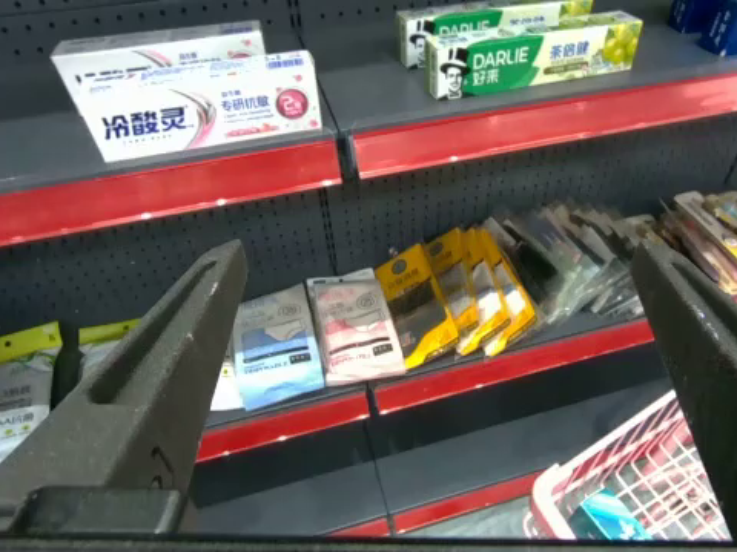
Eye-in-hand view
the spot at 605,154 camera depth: 0.940 metres
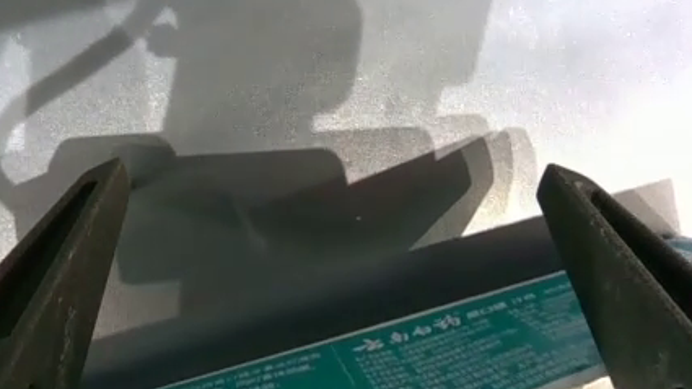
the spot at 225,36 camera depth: 0.125 metres
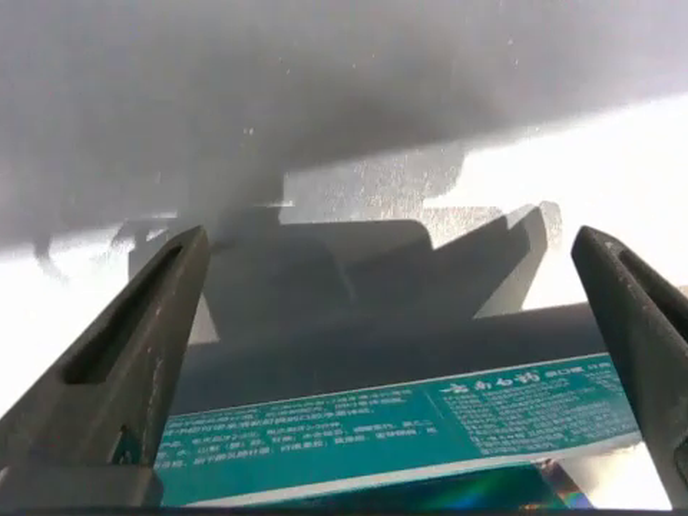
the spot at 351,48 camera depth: 0.133 metres
